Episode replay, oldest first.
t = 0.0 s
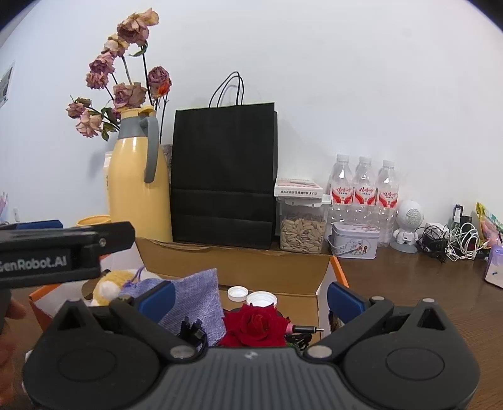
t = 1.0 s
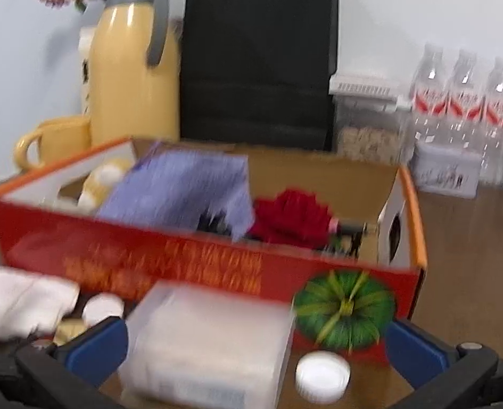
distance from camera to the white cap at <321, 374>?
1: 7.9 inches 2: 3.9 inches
1
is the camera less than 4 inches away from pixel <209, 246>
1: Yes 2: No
2
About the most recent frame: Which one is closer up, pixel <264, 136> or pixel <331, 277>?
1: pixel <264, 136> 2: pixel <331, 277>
2
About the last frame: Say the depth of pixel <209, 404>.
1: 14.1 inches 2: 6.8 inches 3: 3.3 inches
2
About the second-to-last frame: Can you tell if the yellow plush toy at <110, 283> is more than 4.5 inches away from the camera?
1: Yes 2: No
1
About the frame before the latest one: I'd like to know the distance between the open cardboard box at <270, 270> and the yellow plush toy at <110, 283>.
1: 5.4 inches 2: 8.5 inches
2
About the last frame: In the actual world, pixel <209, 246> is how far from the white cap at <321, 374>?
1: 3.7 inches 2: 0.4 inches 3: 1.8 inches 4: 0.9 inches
1
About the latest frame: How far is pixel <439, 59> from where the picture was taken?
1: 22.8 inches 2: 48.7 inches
1
